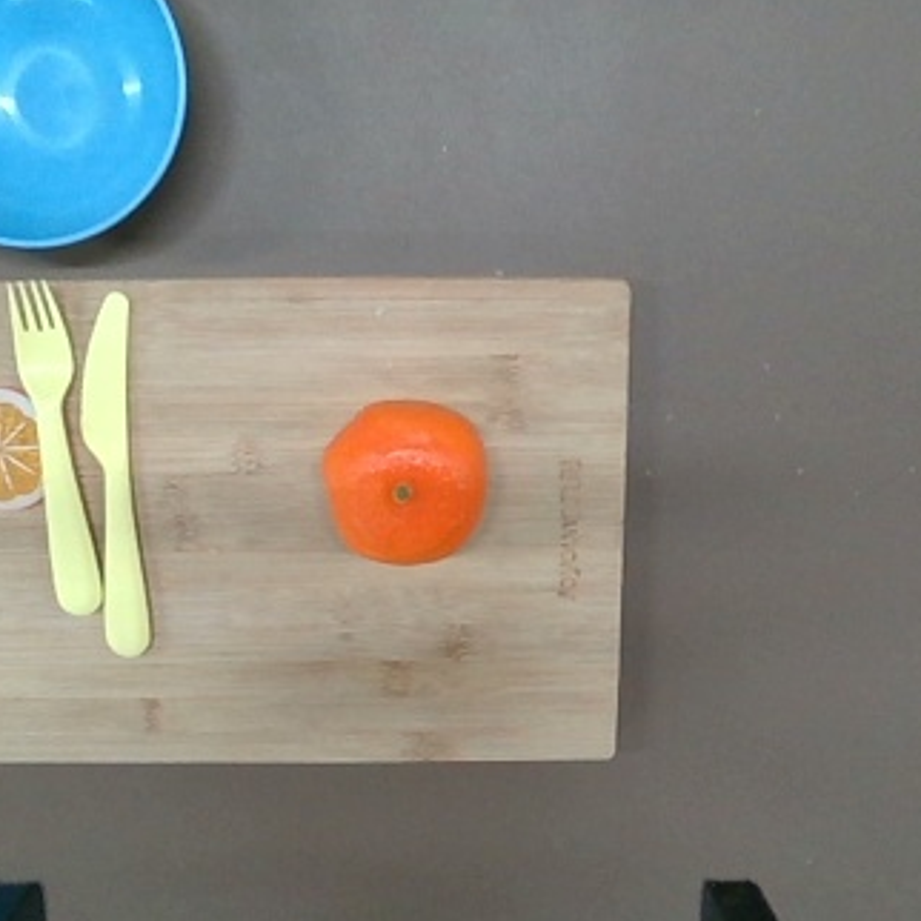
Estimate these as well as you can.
(1) Is the straight-line separation between the wooden cutting board seen at (301, 647) and the gripper's fingertips at most 63 cm?
Solution: yes
(2) Relative to the orange seen at (410, 467), how far left/right, up/down and forward/back is the wooden cutting board seen at (301, 647), using the camera's directions?
Solution: left 5.5 cm, down 8.6 cm and forward 7.5 cm
